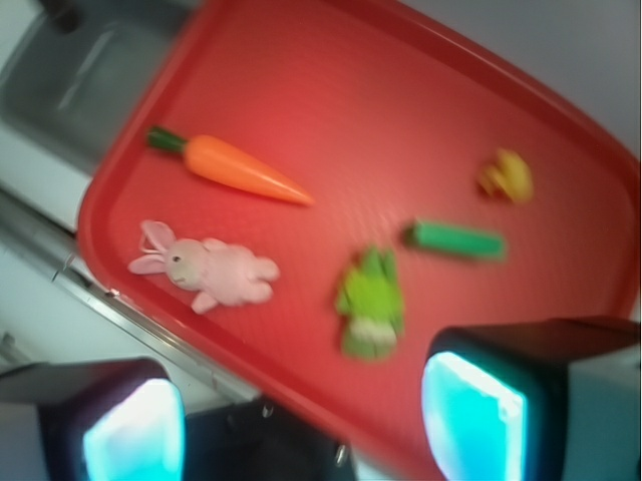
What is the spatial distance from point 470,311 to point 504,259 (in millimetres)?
46

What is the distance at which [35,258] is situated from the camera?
252 mm

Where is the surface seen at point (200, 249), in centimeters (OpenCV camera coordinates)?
(-7.0, 0.2, 22.1)

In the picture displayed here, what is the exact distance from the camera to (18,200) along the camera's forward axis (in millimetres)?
257

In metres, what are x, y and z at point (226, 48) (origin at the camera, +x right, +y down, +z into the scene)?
(-0.062, -0.156, 0.255)

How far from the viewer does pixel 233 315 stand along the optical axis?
0.798 feet

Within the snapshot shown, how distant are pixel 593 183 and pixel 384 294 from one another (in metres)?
0.197

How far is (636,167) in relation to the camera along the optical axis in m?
0.234

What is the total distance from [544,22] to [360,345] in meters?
0.305

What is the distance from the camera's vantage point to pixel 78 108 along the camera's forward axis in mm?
259

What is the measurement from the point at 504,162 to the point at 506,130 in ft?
0.119

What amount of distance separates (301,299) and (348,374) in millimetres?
65

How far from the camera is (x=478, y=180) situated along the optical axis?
9.63 inches

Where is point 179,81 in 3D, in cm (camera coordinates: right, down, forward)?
(-9.8, -12.7, 25.0)

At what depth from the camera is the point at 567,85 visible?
24.3cm

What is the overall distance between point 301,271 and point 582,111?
25.2cm

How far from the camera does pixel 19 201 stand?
257 millimetres

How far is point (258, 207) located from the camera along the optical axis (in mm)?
247
